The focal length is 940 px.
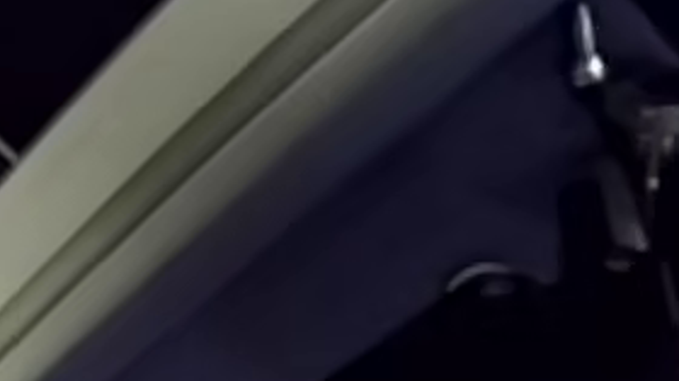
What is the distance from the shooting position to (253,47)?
17.8 centimetres

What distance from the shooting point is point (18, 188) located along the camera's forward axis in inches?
7.87

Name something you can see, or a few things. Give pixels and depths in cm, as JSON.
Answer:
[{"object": "tray", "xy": [362, 260], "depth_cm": 19.4}]

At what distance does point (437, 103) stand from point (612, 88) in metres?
0.033

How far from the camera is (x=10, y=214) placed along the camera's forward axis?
204mm

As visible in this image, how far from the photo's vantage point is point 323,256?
19.4cm

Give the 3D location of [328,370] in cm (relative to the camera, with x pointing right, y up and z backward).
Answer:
(-0.3, -4.1, -21.0)

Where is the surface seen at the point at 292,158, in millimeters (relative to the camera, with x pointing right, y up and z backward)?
(-10, 6, -189)

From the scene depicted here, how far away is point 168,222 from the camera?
0.662ft

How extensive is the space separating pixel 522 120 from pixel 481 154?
11 millimetres

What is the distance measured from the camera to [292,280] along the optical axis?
19.8 cm

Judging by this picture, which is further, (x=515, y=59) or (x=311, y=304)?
(x=311, y=304)

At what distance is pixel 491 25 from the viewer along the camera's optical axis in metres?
0.162

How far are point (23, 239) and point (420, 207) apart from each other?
0.092 meters

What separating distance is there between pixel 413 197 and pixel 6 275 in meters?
0.101

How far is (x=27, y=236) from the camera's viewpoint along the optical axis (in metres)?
0.207

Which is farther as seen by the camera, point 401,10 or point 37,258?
point 37,258
